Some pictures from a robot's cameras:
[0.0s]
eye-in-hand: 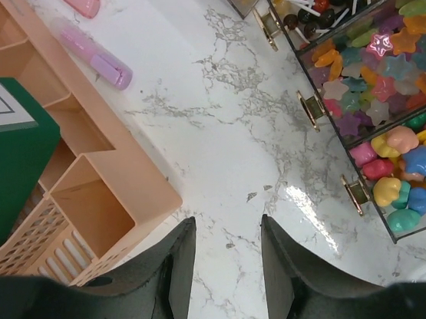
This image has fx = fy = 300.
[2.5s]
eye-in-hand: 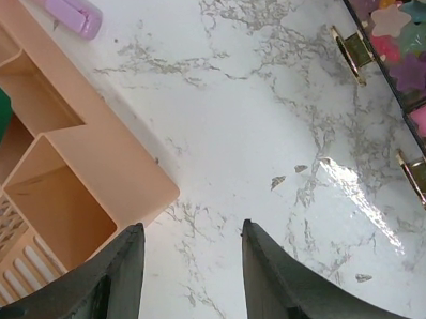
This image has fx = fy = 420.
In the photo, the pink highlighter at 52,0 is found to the left of the gripper.
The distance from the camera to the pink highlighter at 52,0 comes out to 33 cm.
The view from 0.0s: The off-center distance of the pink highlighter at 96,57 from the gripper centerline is 15 cm left.
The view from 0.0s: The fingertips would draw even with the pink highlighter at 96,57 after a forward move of 24 cm.
